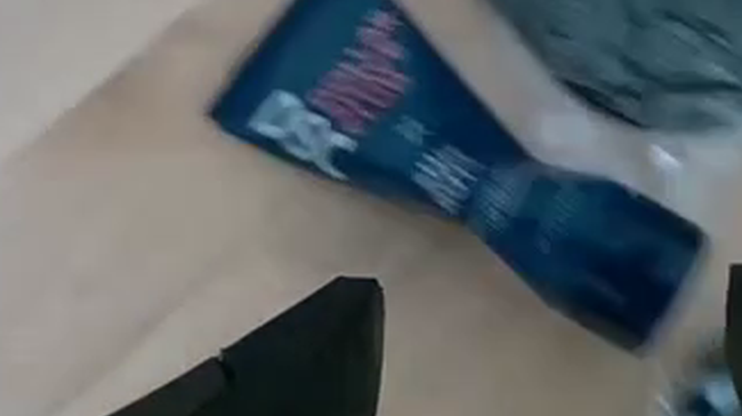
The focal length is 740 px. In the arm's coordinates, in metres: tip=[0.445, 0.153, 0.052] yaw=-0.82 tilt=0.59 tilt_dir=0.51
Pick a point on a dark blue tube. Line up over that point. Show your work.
Dark blue tube: at (457, 165)
Where the gripper would land: (523, 296)
Gap right in the picture ≈ -0.011 m
Gap up in the picture ≈ 0.023 m
Picture right, in the arm's axes = (cos(yaw), sin(yaw)) = (cos(-0.82), sin(-0.82)) = (0.682, -0.731)
Picture up, in the arm's axes = (-sin(yaw), cos(yaw)) = (0.731, 0.682)
Move = gap right × picture right + gap up × picture up = -0.011 × (0.682, -0.731) + 0.023 × (0.731, 0.682) = (0.009, 0.024) m
Target = tip + move = (0.445, 0.153) + (0.009, 0.024) = (0.454, 0.177) m
Length of the move = √(0.009² + 0.024²) = 0.026 m
Lined up to begin with (within 0.02 m)? 0.026 ≥ 0.02, so no
